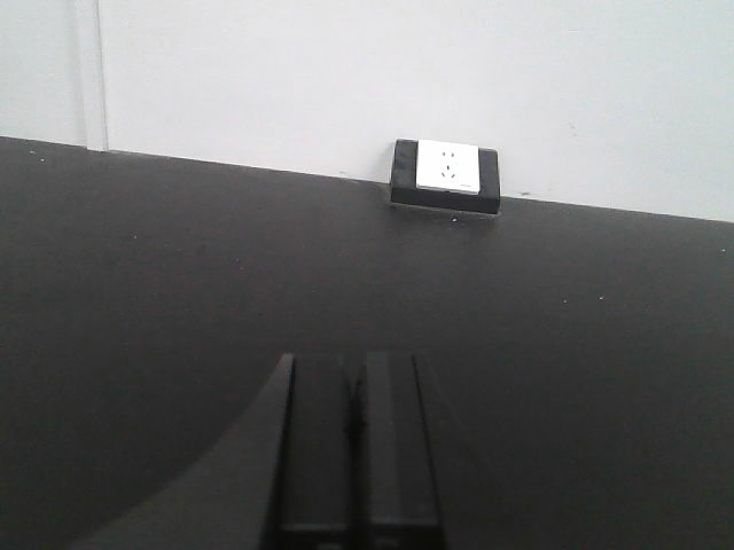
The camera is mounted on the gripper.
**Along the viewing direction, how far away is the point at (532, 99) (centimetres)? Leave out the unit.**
78.9

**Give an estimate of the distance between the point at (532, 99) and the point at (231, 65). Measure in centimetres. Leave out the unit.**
42.0

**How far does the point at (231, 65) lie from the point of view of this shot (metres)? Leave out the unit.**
0.785

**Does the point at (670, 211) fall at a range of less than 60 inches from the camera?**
Yes.

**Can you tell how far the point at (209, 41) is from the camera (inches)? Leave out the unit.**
30.4

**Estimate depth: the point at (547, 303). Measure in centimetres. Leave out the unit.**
54.7

